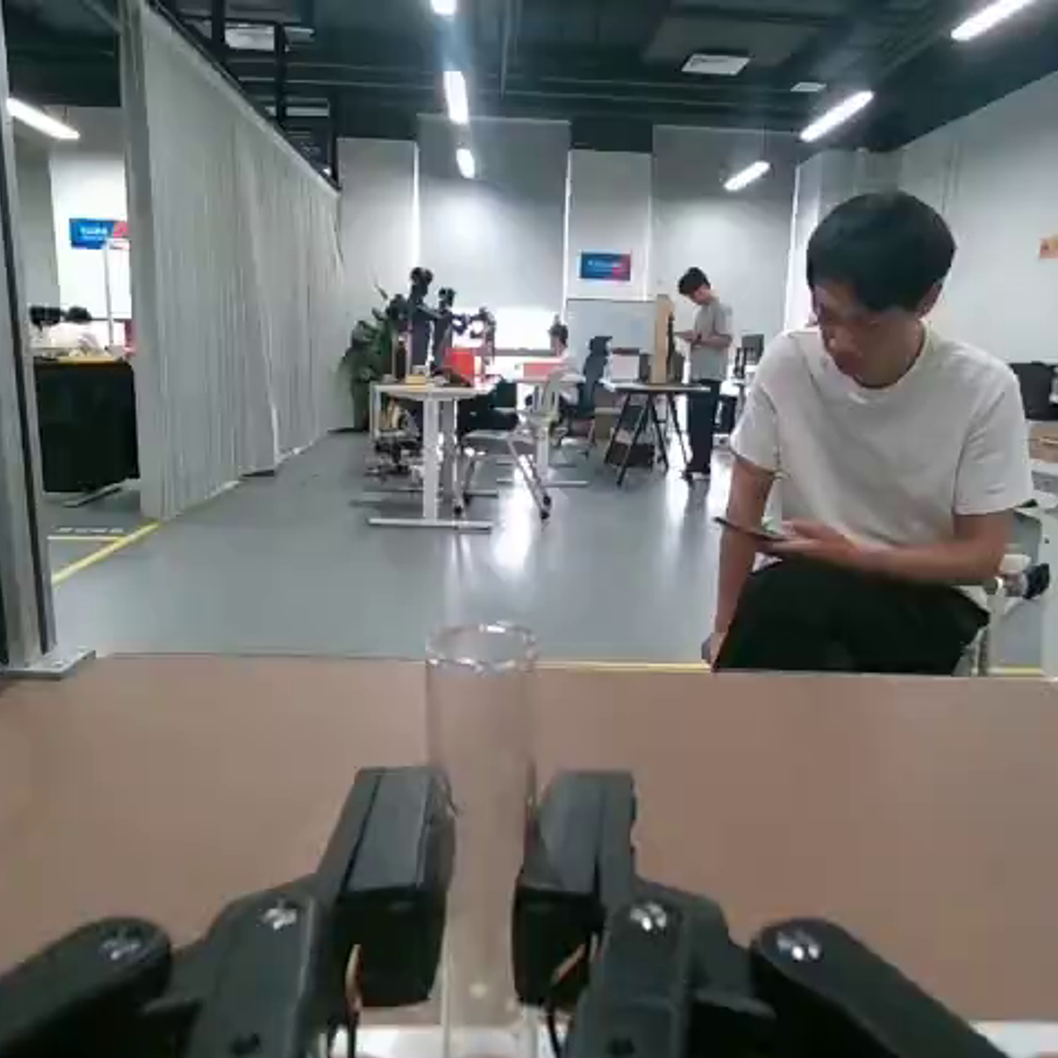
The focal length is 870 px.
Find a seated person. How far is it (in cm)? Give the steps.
Pixel: (876, 444)
Edges: (740, 422), (1027, 462)
Apparent size = sqrt((1027 - 740)**2 + (462 - 422)**2) = 290 px
Actual size ~ 45.5 cm
Distance = focal length * actual size / apparent size = 870 * 45.5 / 290 = 136.5 cm
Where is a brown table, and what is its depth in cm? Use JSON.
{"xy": [99, 802], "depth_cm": 43.8}
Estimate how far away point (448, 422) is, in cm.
496.1
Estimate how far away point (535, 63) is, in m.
6.29
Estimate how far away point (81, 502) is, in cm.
483.9
